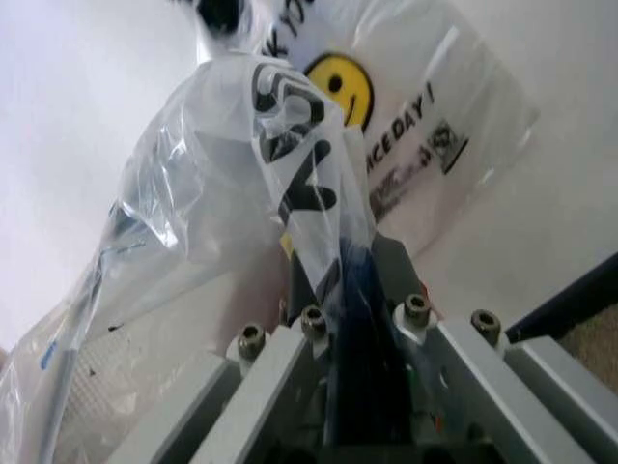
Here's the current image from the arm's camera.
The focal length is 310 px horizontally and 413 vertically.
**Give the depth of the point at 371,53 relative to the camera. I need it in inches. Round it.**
approx. 13 in

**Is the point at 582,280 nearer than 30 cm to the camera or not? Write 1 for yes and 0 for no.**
0

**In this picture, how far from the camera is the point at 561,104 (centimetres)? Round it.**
approx. 33 cm

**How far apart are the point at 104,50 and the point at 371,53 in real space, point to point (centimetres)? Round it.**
approx. 32 cm

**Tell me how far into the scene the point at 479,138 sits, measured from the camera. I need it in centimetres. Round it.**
approx. 35 cm

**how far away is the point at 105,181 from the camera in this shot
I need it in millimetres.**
approx. 464 mm

